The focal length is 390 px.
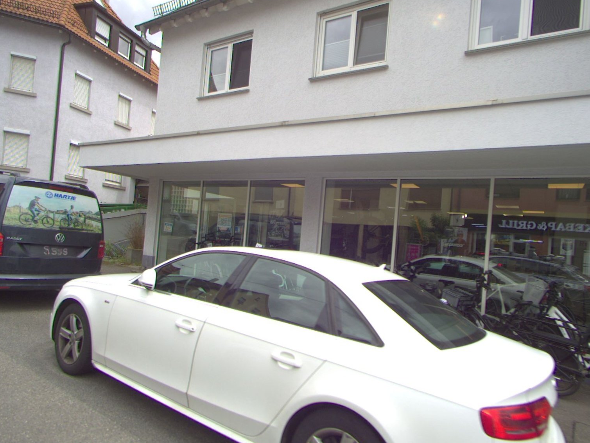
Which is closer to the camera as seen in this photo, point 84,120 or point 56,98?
point 56,98

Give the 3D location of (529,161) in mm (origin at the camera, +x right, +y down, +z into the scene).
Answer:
(3057, -743, 4974)

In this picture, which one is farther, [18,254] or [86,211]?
[86,211]

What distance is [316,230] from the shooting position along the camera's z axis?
7.24 metres

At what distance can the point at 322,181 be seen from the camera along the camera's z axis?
7.27 metres

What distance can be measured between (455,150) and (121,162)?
6.74 m

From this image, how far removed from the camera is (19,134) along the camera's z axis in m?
16.0

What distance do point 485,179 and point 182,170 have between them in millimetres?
6003

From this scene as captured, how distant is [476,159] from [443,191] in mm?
4169

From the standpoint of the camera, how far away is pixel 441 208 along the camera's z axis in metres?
13.1

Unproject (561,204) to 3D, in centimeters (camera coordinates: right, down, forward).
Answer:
(681, -40, 970)

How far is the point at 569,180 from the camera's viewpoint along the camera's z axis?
5.21 m

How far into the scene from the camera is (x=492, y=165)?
536 centimetres

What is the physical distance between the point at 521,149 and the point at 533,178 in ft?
4.82

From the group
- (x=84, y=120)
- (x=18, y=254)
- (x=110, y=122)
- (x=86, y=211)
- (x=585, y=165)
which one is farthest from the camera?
(x=110, y=122)

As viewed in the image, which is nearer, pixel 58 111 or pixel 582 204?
pixel 582 204

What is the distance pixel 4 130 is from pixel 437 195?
1662cm

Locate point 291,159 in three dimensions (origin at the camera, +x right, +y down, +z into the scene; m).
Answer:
(-0.05, -0.92, 5.98)

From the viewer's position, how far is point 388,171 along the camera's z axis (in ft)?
21.3

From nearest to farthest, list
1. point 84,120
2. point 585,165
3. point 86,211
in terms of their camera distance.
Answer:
1. point 585,165
2. point 86,211
3. point 84,120

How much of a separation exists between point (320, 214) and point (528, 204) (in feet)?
20.8

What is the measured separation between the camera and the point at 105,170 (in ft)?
31.7

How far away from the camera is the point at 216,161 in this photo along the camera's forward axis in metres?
6.78
